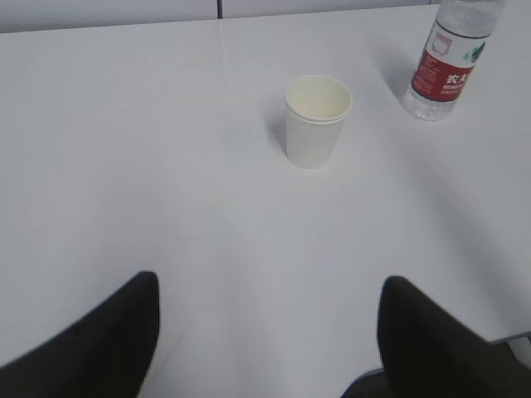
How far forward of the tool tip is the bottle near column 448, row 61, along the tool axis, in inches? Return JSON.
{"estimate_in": 13.7}
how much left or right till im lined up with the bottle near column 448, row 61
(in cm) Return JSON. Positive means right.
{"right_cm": 18.7}
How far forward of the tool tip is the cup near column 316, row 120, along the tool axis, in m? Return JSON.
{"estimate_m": 0.282}
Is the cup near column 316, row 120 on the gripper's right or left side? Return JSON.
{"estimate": "right"}
